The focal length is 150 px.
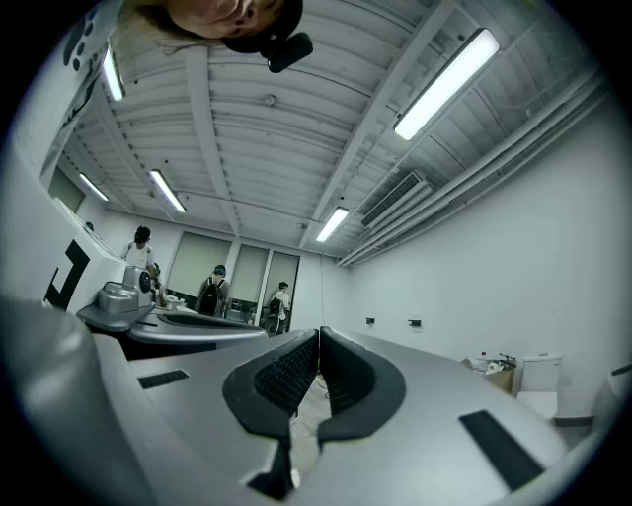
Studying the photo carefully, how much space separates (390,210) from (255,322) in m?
3.888

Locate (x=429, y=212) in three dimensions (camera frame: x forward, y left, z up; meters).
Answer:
(1.883, -1.607, 0.627)

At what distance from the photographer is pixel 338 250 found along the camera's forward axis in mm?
4382

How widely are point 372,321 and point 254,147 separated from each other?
3.818 meters

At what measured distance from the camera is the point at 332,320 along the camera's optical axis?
3.933m

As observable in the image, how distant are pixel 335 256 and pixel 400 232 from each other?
6.771ft

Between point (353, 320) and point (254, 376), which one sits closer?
point (254, 376)

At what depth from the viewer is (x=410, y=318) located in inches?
84.82

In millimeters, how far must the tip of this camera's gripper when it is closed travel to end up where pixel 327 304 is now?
4166

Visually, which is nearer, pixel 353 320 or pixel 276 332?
pixel 276 332

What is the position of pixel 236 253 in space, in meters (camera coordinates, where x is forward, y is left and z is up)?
(3.794, 2.301, 0.051)

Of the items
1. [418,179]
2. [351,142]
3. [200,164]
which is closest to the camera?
[351,142]

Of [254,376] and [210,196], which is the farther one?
[210,196]

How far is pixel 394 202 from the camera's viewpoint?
6.644ft

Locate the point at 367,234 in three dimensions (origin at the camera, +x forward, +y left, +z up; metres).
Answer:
(3.209, -1.054, 0.457)

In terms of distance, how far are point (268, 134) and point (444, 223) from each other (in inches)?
109.64

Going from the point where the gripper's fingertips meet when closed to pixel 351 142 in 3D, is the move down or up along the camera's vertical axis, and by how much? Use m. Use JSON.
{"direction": "up", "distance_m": 1.282}

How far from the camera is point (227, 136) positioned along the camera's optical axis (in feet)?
4.944

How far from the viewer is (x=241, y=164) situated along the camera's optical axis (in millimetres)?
1948

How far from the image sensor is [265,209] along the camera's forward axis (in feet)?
8.687

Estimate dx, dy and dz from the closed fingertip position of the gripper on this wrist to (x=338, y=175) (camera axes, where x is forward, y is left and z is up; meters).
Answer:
(1.718, -0.244, 1.107)

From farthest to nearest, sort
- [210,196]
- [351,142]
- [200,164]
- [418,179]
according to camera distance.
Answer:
[210,196] > [200,164] > [418,179] > [351,142]

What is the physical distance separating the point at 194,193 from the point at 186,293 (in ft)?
8.282

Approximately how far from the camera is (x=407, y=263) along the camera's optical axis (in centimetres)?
250.2

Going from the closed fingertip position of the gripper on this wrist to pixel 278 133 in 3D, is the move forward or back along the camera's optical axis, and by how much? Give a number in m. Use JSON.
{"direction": "forward", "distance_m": 1.412}

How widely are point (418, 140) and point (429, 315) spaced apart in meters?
2.317

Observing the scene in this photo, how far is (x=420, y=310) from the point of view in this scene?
6.620 ft
